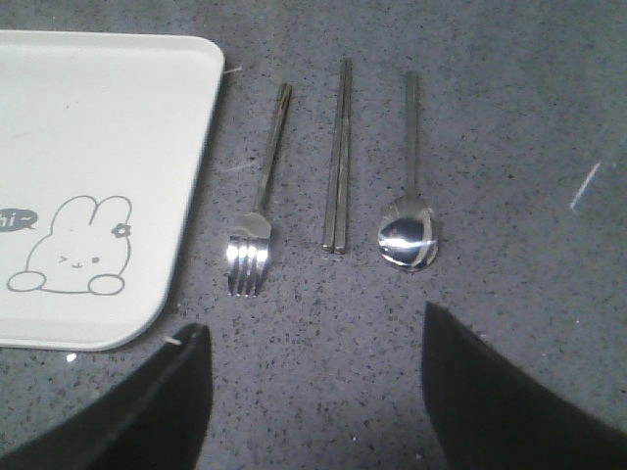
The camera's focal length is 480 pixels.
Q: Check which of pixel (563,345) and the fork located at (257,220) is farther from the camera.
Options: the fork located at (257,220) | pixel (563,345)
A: the fork located at (257,220)
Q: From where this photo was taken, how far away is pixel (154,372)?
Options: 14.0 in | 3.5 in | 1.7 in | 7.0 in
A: 3.5 in
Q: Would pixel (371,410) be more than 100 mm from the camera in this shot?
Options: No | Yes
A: Yes
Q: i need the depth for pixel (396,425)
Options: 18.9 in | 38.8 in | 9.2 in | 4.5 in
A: 9.2 in
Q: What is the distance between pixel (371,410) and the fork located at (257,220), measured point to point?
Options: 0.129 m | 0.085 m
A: 0.129 m
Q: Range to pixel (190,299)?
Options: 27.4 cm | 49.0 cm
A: 27.4 cm
